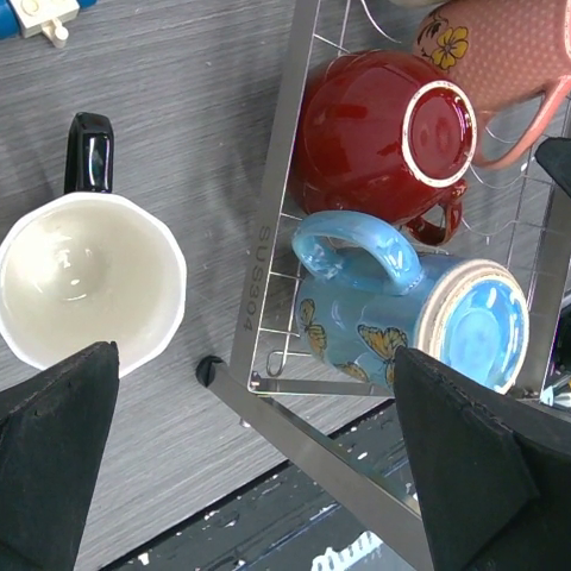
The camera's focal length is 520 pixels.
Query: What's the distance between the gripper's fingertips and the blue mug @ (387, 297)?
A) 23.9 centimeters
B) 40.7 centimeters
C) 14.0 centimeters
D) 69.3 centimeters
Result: C
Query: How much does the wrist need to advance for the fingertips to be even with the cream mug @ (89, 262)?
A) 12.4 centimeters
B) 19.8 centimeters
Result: A
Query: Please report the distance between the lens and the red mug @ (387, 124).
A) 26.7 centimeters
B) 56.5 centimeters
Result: A
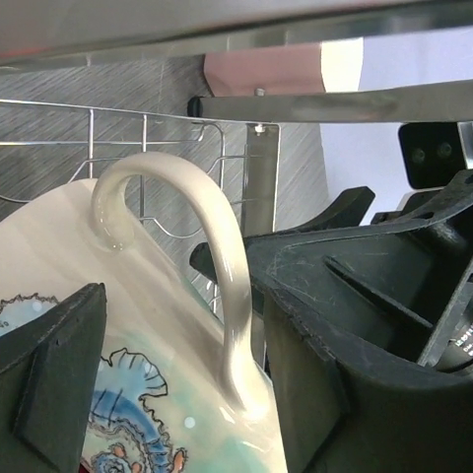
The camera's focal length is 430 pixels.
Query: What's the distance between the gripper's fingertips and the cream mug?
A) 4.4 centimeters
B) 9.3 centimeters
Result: A
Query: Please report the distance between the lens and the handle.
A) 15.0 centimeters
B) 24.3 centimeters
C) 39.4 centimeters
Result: A
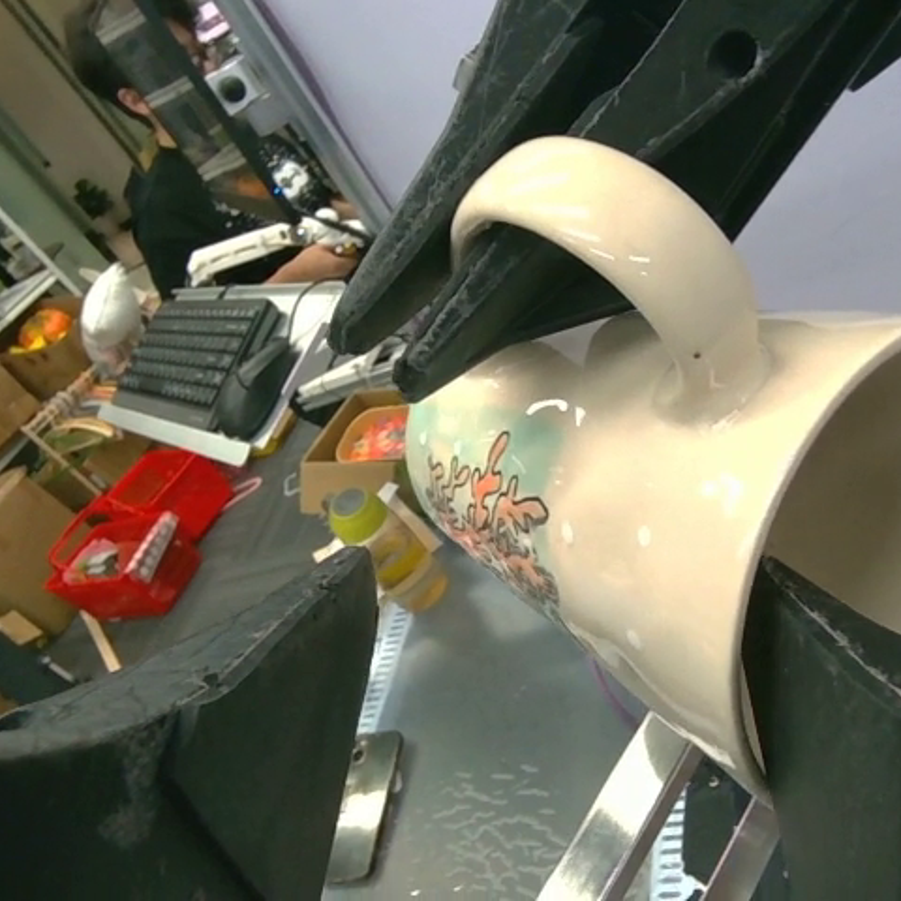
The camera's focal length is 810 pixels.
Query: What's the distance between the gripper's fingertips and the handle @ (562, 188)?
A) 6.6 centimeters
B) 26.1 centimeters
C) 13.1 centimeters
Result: A
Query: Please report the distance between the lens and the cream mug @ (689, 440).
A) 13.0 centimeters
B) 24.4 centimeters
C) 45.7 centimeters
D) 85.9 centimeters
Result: A
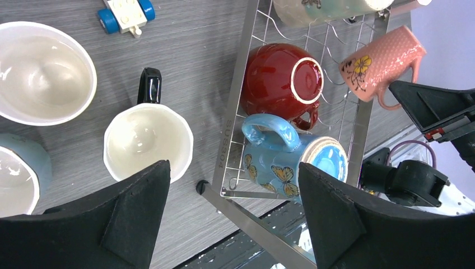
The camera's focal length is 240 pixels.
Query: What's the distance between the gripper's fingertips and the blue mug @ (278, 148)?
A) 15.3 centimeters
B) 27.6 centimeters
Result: A
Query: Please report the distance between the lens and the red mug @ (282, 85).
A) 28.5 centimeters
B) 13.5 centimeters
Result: A
